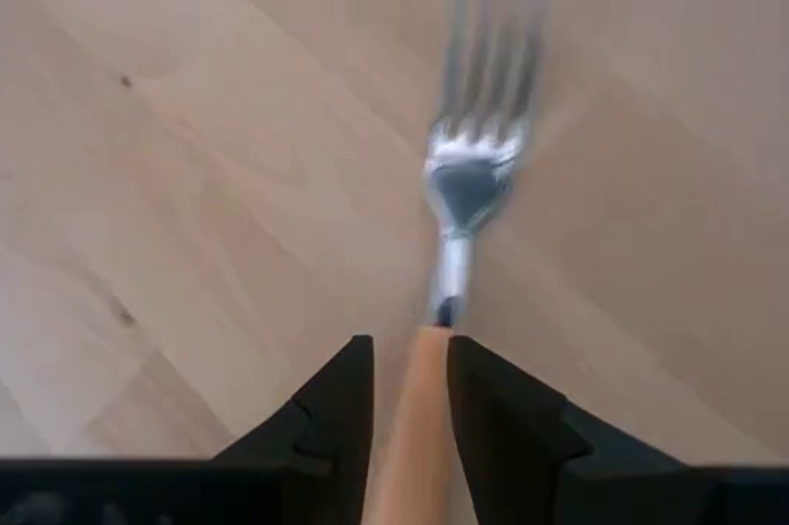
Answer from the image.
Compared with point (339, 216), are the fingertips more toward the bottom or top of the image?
bottom
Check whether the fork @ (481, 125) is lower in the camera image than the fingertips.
no
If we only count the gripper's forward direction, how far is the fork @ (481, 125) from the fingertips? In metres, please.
0.047 metres
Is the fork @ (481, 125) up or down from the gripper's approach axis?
up
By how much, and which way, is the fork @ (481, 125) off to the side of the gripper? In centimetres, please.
right: 2.1 centimetres
